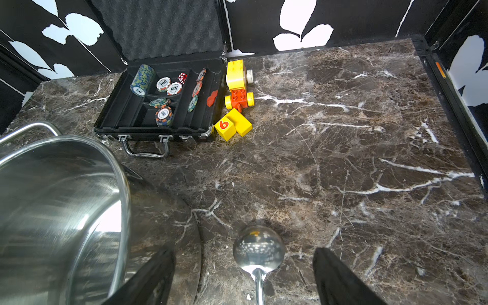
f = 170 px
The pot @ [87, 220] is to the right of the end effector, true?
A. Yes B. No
B. No
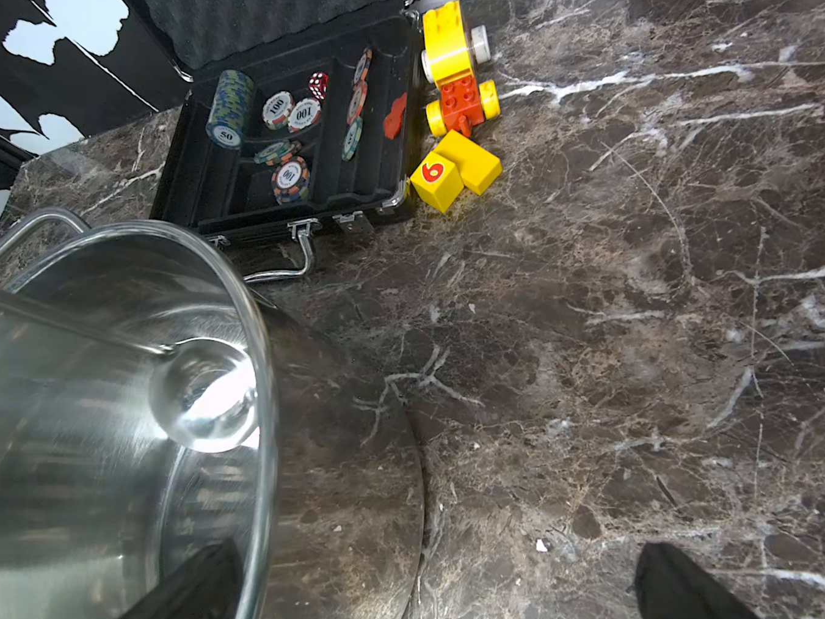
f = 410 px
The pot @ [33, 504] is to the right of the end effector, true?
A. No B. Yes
A. No
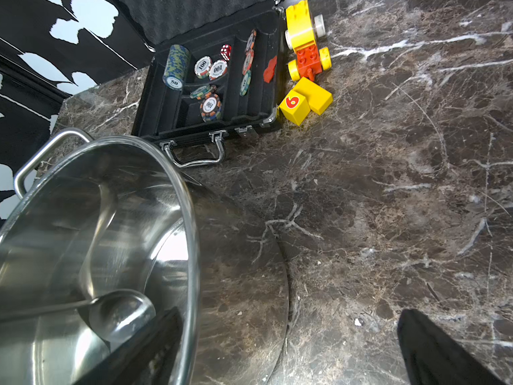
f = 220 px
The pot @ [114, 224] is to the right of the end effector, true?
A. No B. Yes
A. No
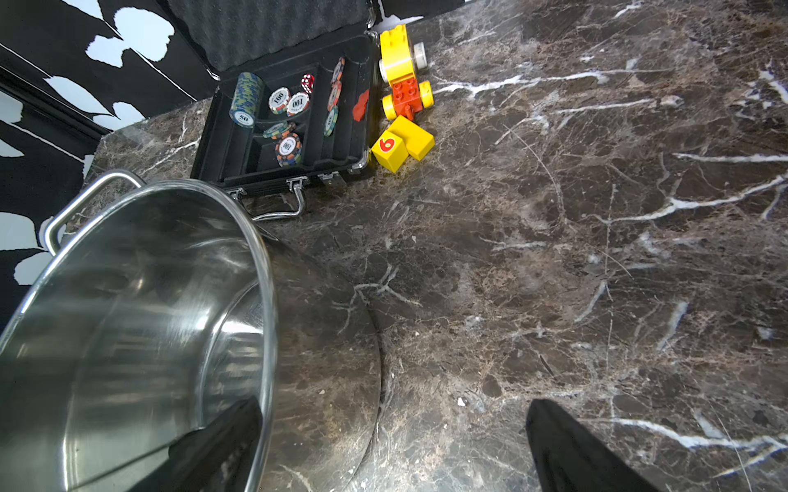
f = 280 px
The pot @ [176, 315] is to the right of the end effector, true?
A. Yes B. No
B. No
